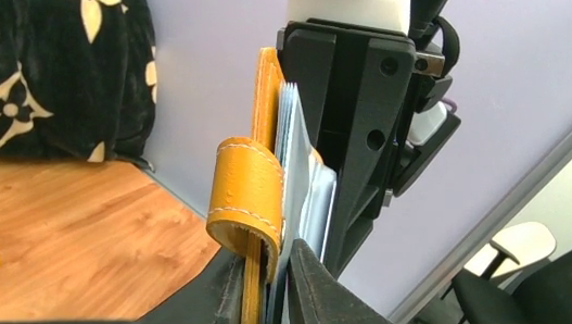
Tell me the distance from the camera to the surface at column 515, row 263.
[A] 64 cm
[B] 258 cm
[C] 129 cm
B
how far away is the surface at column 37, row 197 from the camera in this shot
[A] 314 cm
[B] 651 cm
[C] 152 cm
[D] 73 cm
D
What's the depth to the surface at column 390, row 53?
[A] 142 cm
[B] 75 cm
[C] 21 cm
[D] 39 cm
C
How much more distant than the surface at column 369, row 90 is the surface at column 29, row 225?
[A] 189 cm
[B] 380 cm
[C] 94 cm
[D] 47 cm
D
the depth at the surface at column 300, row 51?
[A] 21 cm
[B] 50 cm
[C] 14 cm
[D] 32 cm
A
